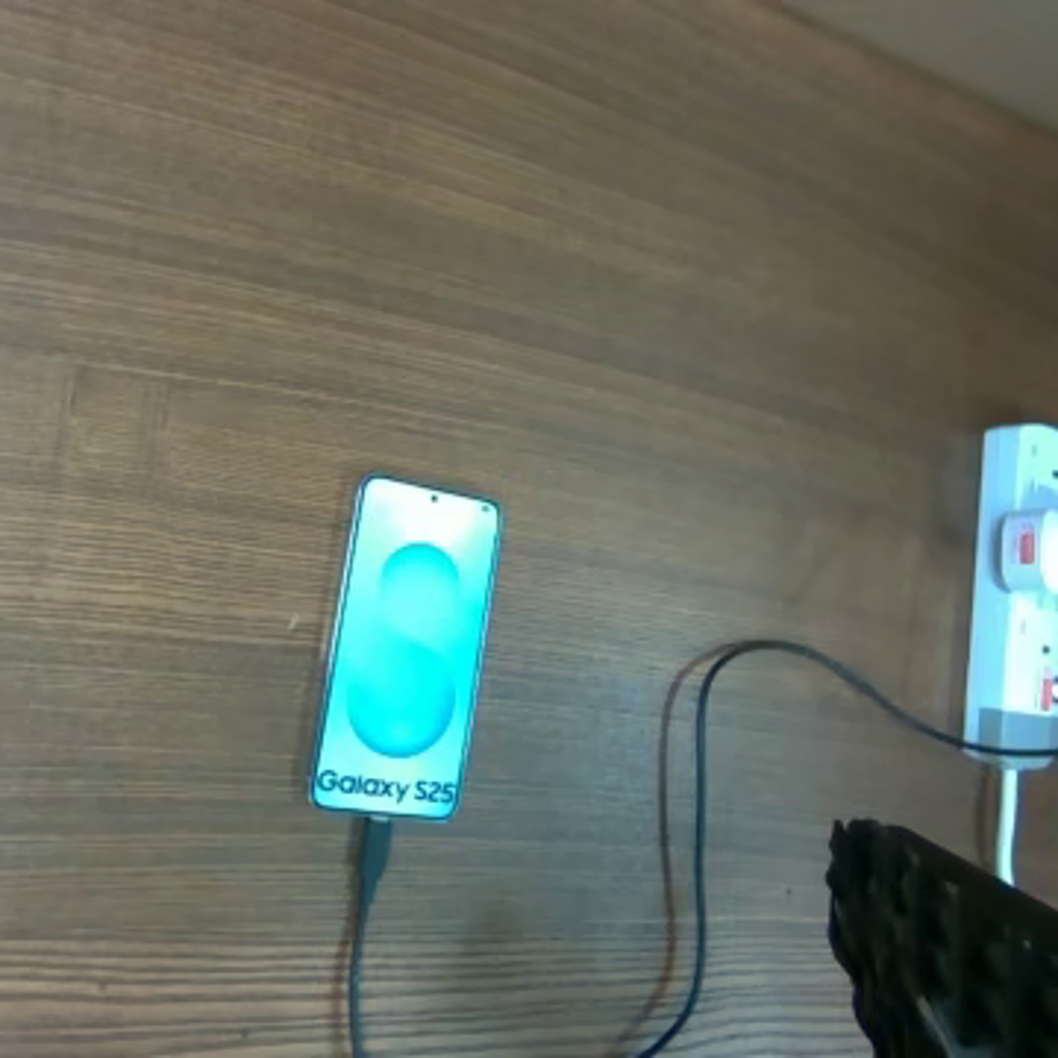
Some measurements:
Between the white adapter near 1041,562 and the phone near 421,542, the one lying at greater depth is the white adapter.
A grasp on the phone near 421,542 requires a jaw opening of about 6.8 cm.
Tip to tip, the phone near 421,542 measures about 14.3 cm.
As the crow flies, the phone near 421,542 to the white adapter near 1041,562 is 36.6 cm.
